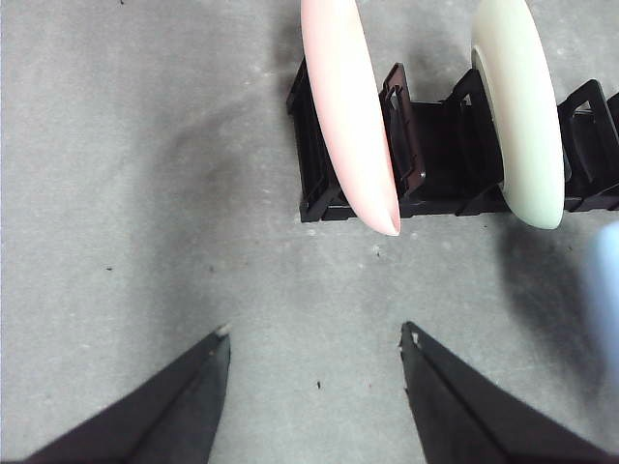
[request] Hey, is the hand aimed at the pink plate seen at [348, 106] to within about 20 millimeters?
[reply] No
[request] What's the distance from my viewpoint to the pink plate seen at [348, 106]? Tell me briefly.
[reply] Its depth is about 244 millimeters.
